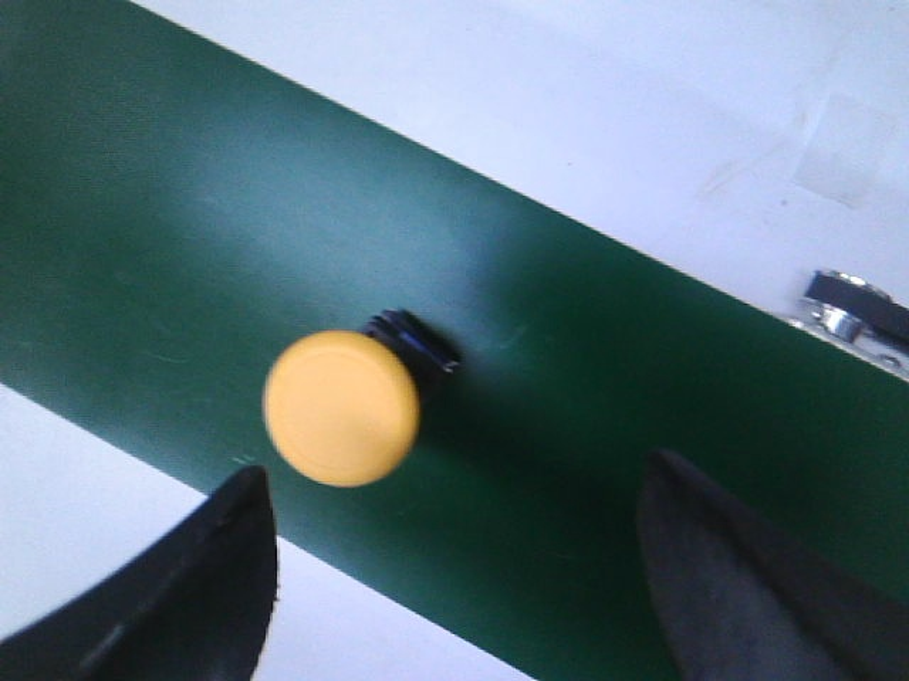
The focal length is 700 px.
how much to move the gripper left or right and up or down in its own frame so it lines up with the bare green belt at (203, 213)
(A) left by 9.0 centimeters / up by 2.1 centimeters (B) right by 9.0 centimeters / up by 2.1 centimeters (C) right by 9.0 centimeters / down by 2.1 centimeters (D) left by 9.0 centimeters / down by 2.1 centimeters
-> (A) left by 9.0 centimeters / up by 2.1 centimeters
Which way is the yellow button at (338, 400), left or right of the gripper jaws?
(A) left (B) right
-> (A) left
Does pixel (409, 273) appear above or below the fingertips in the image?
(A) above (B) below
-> (A) above
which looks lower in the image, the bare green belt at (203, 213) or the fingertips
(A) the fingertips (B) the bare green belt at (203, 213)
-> (A) the fingertips
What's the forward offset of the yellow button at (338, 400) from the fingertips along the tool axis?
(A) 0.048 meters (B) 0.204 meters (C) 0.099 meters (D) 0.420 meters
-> (A) 0.048 meters
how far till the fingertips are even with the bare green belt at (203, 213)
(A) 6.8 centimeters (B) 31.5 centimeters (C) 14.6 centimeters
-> (C) 14.6 centimeters
